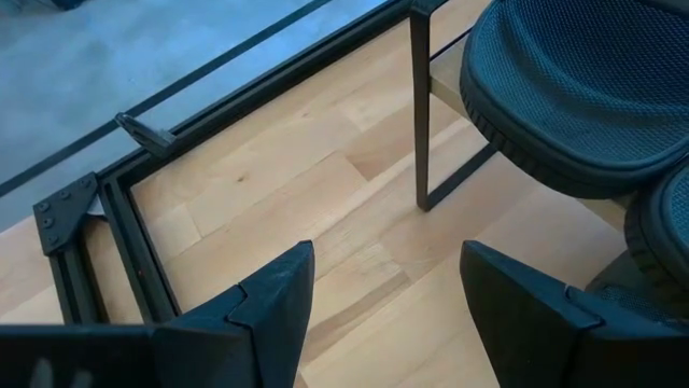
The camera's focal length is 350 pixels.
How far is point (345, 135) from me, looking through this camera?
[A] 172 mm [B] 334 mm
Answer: B
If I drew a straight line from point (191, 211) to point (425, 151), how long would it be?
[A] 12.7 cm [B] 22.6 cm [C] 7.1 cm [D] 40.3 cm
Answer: B
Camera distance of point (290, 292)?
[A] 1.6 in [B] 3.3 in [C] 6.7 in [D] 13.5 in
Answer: B
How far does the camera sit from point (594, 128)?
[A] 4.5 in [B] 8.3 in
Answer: A
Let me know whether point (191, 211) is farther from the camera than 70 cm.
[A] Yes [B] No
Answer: B
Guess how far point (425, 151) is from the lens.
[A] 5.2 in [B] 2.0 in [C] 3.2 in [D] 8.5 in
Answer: D
